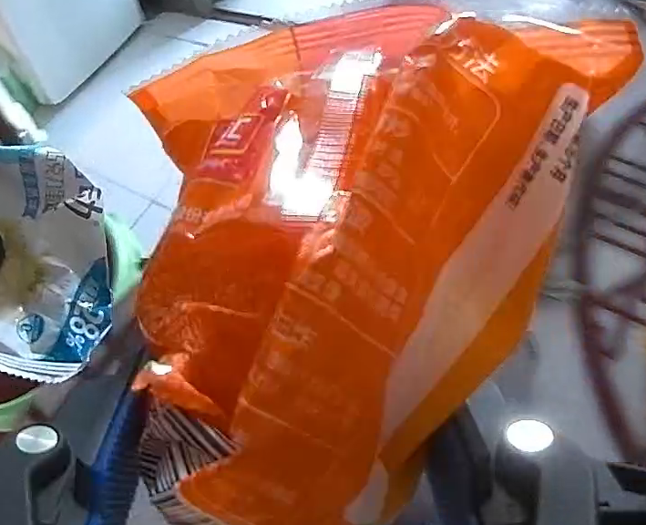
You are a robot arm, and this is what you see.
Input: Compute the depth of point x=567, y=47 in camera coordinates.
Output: Close to 8.6 centimeters.
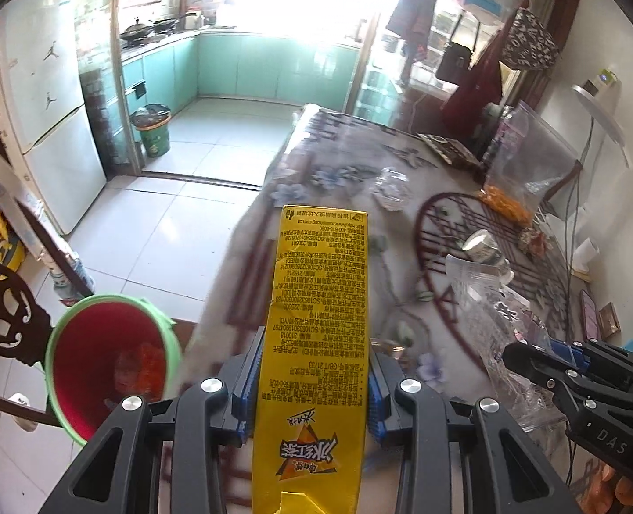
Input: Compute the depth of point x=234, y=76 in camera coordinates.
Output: Close to 210.6 centimeters.
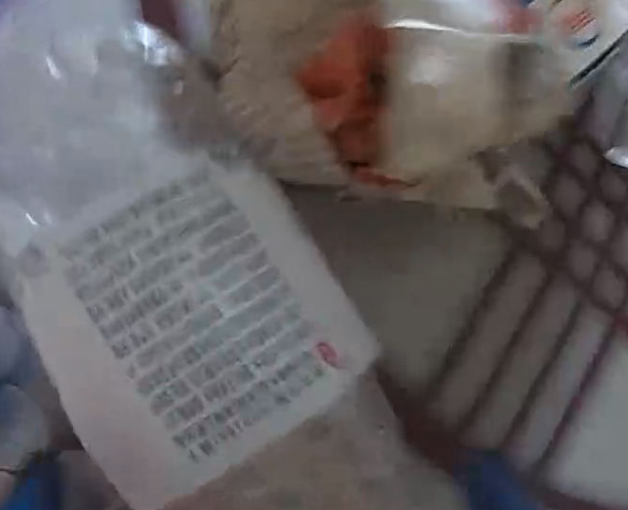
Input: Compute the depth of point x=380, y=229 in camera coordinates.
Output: Close to 16.1 centimeters.
